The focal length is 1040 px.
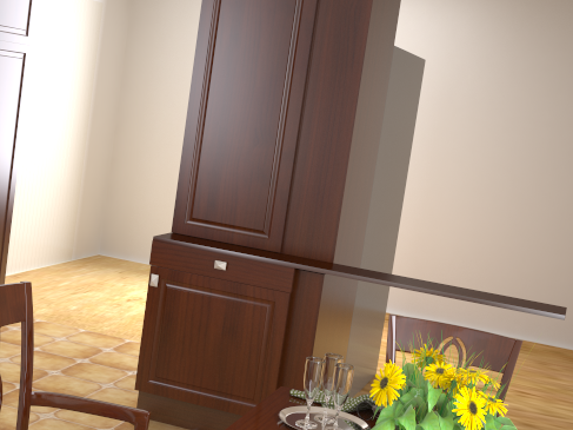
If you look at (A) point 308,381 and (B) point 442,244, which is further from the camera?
(B) point 442,244

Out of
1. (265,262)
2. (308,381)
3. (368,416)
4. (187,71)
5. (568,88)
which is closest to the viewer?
(308,381)

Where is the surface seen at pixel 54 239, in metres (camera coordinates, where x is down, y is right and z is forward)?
(0.18, -1.70, 7.59)

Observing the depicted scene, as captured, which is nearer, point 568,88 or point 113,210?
point 568,88

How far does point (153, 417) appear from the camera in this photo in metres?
4.47

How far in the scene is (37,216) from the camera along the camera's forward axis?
7.29 m

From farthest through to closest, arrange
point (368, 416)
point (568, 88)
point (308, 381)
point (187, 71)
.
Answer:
point (187, 71) → point (568, 88) → point (368, 416) → point (308, 381)

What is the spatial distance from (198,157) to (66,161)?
3.34 meters

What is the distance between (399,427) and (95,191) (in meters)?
6.33

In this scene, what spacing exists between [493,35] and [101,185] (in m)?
3.20

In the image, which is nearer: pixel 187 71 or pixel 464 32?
pixel 464 32

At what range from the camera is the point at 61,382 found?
4.81m

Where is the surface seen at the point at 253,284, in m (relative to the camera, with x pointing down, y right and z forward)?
(0.28, -0.13, 4.24)

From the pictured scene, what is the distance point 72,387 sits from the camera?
4.77m

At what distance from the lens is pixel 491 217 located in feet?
24.4

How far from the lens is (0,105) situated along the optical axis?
5554 mm

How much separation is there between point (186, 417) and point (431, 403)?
8.46ft

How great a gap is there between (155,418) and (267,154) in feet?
4.03

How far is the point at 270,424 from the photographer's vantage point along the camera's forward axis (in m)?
2.24

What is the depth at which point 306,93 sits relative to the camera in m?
4.31

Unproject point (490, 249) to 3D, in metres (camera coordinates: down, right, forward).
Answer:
(0.24, 1.45, 7.47)

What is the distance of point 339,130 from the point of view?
4285mm

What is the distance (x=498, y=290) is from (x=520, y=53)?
1.68 meters
